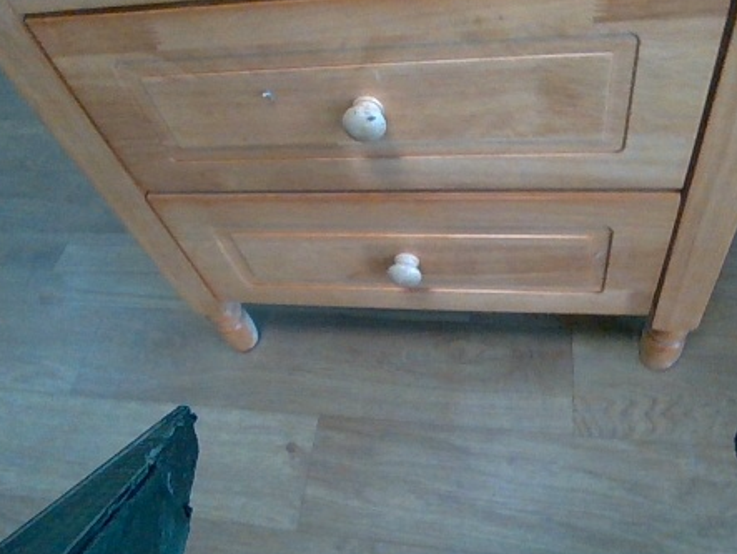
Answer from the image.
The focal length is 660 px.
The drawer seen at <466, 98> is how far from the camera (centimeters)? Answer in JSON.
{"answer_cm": 36.3}
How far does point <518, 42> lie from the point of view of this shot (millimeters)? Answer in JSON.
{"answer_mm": 328}
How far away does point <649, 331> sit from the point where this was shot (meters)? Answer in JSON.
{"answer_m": 0.556}
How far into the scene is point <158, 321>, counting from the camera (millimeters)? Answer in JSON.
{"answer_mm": 754}
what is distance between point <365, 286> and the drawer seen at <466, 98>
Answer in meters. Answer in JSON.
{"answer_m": 0.222}
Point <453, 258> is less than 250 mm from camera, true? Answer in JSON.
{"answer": false}
